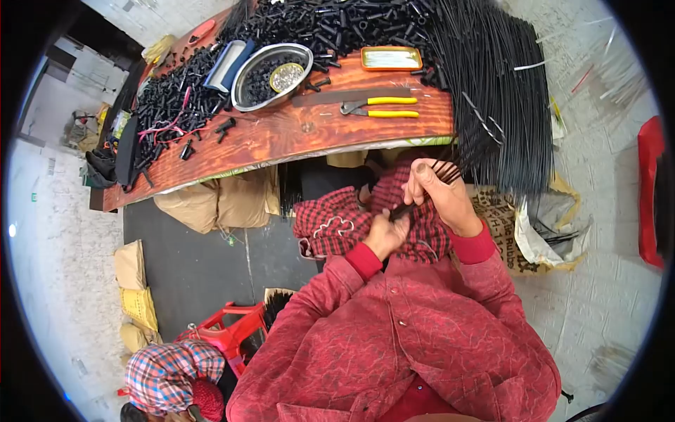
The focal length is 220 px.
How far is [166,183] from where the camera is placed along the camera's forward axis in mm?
551

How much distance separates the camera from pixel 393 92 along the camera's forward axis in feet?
1.404

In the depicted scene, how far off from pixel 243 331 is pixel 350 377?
102.1 centimetres

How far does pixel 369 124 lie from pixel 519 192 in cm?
37.7

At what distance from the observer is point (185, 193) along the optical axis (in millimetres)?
791

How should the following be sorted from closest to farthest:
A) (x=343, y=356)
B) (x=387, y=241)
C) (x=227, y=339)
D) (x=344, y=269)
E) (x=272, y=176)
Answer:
(x=343, y=356) → (x=344, y=269) → (x=387, y=241) → (x=227, y=339) → (x=272, y=176)

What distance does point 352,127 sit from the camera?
1.438 ft

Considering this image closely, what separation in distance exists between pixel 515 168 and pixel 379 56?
420 mm

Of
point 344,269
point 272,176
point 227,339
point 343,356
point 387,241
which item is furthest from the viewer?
point 272,176

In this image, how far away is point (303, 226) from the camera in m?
0.611

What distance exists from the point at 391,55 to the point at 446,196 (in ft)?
1.356

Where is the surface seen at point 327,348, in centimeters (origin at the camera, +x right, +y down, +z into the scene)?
(-1.5, 15.9, 20.2)

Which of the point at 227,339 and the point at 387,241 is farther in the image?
the point at 227,339

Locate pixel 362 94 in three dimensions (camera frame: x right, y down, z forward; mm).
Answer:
(46, -245, 434)

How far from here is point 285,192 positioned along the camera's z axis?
1.278 m

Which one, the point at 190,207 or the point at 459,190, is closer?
the point at 459,190

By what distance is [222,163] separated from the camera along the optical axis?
48.2cm

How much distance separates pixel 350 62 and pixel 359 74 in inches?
2.00

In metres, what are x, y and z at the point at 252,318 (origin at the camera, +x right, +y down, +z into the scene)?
(-0.497, 0.637, 1.018)

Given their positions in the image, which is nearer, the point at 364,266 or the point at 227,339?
the point at 364,266

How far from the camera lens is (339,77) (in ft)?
1.510

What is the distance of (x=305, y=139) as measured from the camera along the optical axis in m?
0.454

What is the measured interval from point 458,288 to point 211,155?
0.704 meters
